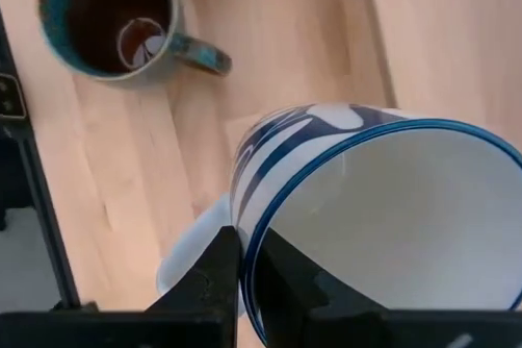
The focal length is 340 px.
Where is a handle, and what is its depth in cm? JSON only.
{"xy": [200, 54], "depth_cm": 24.3}
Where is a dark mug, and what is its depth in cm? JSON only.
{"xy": [113, 33], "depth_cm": 31.5}
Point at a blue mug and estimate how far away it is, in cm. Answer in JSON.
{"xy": [400, 195], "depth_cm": 13.8}
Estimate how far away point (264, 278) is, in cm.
8.8
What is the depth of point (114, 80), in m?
0.24
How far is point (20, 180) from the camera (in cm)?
41.9
